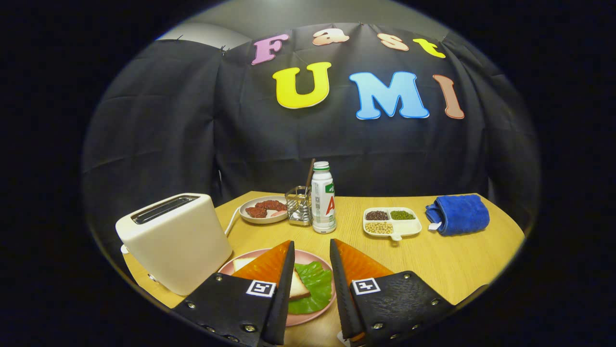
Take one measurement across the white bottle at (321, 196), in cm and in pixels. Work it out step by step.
Real size: about 5.9 cm
Edges: (310, 197), (334, 196)
Apparent size = sqrt((334 - 310)^2 + (197 - 196)^2) = 24 px
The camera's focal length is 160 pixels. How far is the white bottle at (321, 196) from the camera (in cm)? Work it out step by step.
Distance = focal length * real size / apparent size = 160 * 5.9 / 24 = 39.3 cm
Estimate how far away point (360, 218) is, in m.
0.46
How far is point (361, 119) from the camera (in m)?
0.64
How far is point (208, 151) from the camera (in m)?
0.81
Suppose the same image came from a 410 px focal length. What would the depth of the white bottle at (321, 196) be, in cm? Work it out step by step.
Distance = focal length * real size / apparent size = 410 * 5.9 / 24 = 100.8 cm
